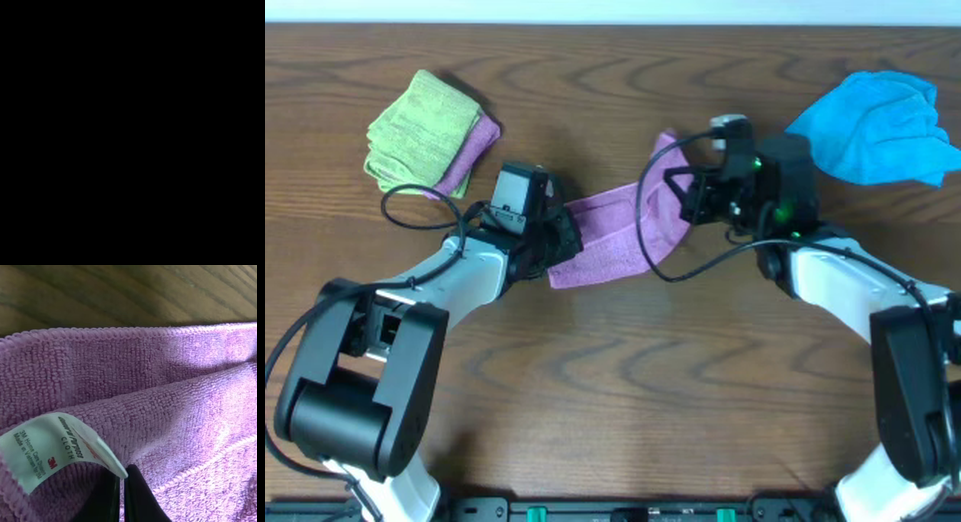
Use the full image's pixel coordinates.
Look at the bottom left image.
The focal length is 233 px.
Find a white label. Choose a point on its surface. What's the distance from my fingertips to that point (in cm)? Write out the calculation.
Where the fingertips would meet: at (118, 476), depth ≈ 9.5 cm
White label: at (56, 452), depth ≈ 8.1 cm
Forward = object depth − fingertip depth = 8.1 − 9.5 = -1.4 cm
Right of the fingertips ≈ -2.2 cm
Down from the fingertips ≈ -1.3 cm
Distance = √(forward² + right² + down²) = √((-1.4)² + (-2.2)² + (-1.3)²) = 2.9 cm
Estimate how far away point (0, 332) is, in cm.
8.1
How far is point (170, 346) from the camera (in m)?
0.111
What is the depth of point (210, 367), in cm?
12.5
